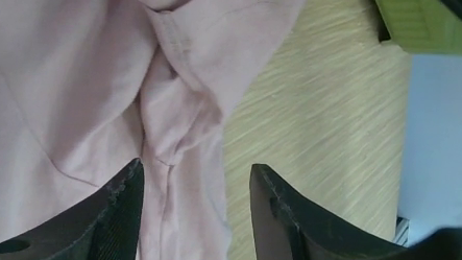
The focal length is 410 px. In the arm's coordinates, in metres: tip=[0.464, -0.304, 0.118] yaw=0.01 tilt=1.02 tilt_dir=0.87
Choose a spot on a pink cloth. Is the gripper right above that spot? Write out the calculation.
Pink cloth: pixel (55, 44)
Spot straight below the gripper: (86, 138)
Offset right in the picture: about -0.009 m
Offset up in the picture: about 0.045 m
Picture right, in the arm's axes = (cos(yaw), sin(yaw)) = (cos(0.01), sin(0.01)) = (1.000, 0.010)
Picture up, in the arm's axes = (-sin(yaw), cos(yaw)) = (-0.010, 1.000)
Move = offset right * picture right + offset up * picture up = -0.009 * (1.000, 0.010) + 0.045 * (-0.010, 1.000) = (-0.009, 0.045) m
New position = tip + move = (0.464, -0.304) + (-0.009, 0.045) = (0.455, -0.259) m
Length of the move = sqrt((-0.009)^2 + 0.045^2) = 0.046 m
Lined up (within 0.02 m)? 0.046 >= 0.02, so no
